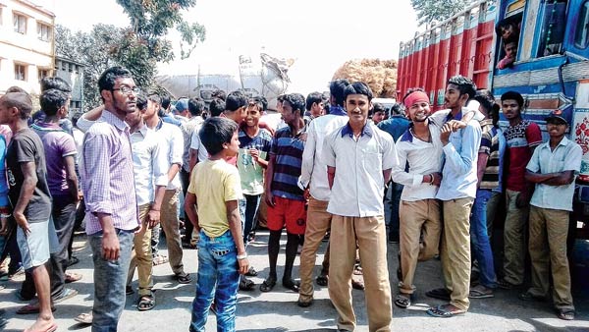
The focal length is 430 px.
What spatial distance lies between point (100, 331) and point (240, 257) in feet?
2.96

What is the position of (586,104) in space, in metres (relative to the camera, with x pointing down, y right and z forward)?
(-0.50, 2.40, 3.57)

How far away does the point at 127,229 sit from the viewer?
259 cm

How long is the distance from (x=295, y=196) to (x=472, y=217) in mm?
1680

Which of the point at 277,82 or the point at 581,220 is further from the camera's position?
the point at 277,82

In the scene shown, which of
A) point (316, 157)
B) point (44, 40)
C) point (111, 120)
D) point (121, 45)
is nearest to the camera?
point (111, 120)

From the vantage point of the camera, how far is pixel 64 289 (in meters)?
3.82

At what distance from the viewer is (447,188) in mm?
3598

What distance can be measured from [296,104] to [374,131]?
105 centimetres

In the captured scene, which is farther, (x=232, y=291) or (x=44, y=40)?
(x=44, y=40)

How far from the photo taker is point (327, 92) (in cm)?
785

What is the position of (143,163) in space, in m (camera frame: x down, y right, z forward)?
(-0.02, -1.25, 3.59)

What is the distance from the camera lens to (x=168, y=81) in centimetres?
1111

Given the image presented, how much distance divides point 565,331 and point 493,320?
20.4 inches

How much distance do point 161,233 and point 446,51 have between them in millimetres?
5835

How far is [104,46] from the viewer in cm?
3384

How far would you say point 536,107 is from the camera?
429cm

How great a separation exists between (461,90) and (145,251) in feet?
9.77

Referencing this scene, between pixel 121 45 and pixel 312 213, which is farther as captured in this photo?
pixel 121 45

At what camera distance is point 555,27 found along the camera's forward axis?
4.10 m

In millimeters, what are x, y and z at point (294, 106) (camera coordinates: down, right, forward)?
(-538, -4, 3924)

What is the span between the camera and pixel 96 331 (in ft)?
8.29

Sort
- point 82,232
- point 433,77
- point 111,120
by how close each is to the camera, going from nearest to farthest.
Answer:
point 111,120, point 82,232, point 433,77
